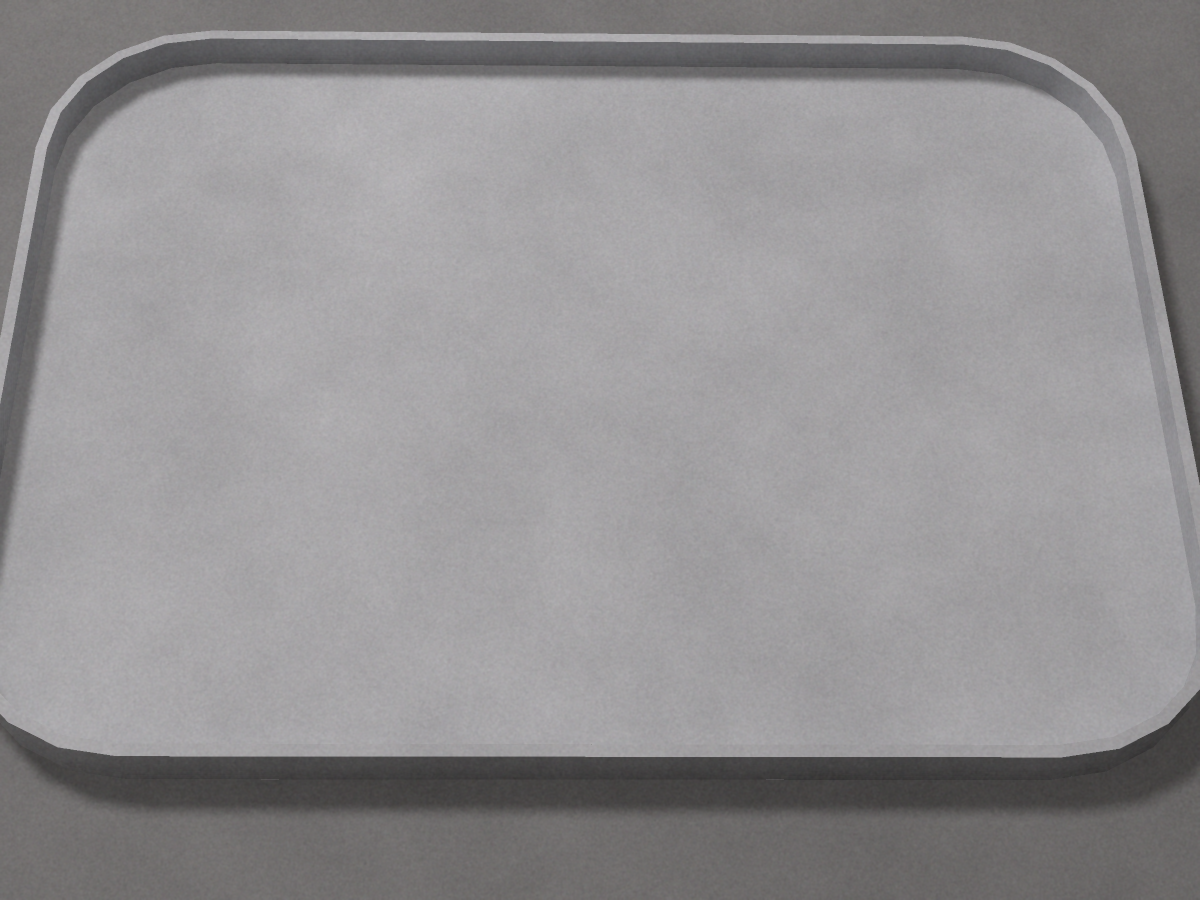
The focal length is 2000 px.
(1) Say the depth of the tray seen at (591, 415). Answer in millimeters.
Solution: 492 mm
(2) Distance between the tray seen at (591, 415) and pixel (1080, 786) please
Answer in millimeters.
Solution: 145 mm
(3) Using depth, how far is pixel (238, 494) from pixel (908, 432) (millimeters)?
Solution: 163 mm
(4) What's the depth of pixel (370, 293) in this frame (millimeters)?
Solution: 511 mm
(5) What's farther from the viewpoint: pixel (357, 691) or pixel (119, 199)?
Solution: Pixel (119, 199)
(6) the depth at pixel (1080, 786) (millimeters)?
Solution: 446 mm
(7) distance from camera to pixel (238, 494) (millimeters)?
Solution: 479 mm
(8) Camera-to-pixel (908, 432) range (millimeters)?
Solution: 491 mm
